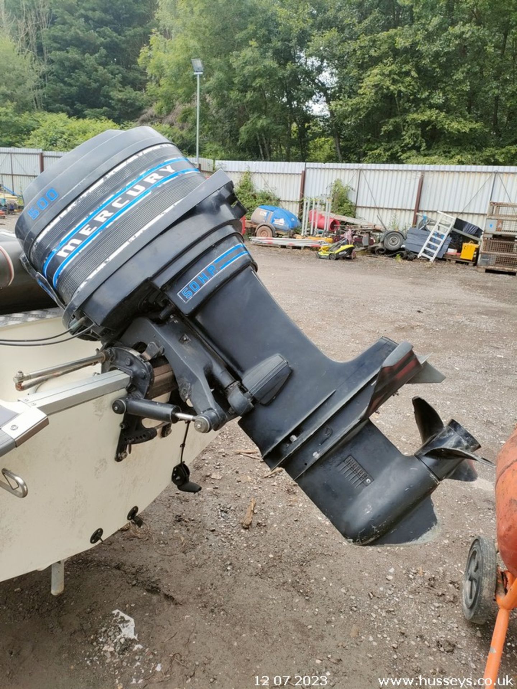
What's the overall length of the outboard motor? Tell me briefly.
I'd guess 4.5 feet.
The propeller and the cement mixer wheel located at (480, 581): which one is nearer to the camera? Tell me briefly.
the propeller
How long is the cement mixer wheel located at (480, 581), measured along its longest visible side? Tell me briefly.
0.9 feet end to end.
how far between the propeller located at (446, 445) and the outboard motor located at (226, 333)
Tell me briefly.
Somewhere around 2.1 feet.
